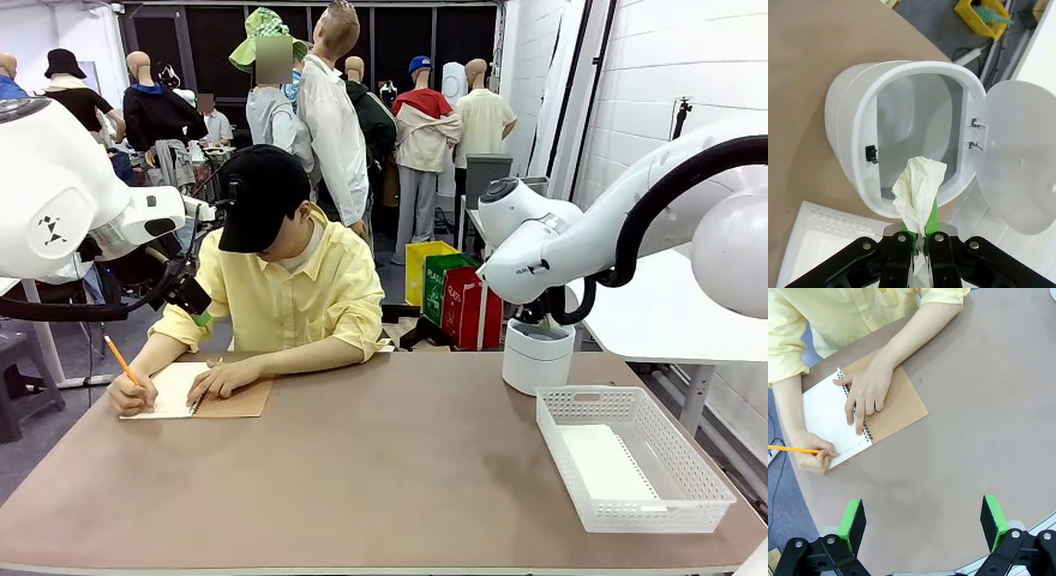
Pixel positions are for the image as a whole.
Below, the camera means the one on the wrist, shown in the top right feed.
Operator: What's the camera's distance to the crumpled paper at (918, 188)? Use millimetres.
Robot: 117 mm
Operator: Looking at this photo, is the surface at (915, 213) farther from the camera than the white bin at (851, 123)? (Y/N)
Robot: N
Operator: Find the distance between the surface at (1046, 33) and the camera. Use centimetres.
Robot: 44.2 cm
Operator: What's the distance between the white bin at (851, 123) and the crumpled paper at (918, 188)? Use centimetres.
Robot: 6.3 cm
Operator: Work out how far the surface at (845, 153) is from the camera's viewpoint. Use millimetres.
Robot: 160 mm
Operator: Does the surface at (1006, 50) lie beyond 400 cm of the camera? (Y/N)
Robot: N
